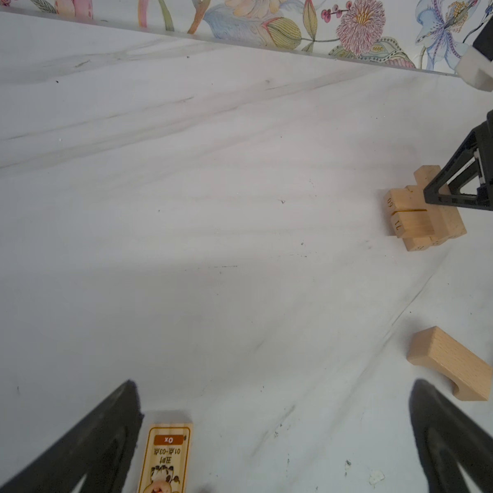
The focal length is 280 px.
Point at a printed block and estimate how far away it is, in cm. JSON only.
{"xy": [165, 457], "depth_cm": 18.0}
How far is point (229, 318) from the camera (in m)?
0.24
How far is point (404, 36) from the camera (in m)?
0.53
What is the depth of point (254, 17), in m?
0.46
